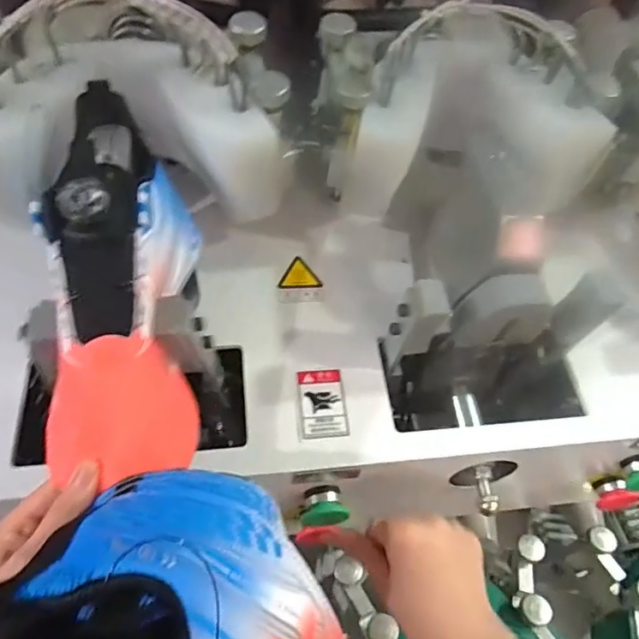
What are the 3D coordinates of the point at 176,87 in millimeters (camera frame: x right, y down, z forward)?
(-109, -176, 394)

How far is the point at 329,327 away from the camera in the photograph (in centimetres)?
44.6

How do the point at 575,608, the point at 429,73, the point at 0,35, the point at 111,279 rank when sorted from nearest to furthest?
the point at 111,279, the point at 0,35, the point at 429,73, the point at 575,608

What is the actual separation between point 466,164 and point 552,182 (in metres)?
0.08

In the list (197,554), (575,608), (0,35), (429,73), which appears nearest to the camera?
(197,554)

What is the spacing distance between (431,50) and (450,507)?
402 millimetres

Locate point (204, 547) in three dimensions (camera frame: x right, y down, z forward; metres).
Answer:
(-0.050, 0.098, 0.224)

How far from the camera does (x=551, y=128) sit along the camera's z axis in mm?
410

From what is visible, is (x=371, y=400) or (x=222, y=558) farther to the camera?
(x=371, y=400)

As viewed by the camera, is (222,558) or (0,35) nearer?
(222,558)

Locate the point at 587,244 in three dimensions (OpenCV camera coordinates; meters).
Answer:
(0.268, -0.075, 0.520)

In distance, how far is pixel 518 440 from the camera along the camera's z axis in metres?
0.41

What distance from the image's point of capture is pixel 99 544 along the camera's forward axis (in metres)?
0.21

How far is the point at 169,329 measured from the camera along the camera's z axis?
33.3 cm

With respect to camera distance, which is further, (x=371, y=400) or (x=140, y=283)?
(x=371, y=400)

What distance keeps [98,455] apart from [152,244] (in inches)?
5.18

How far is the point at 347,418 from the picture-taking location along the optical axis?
1.315 feet

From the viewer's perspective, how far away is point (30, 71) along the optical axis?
39.0cm

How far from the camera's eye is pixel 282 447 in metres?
0.38

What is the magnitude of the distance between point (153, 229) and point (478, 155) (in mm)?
242

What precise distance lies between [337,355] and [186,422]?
15.0 centimetres

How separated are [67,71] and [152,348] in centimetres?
25.2

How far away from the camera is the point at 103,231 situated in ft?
1.04
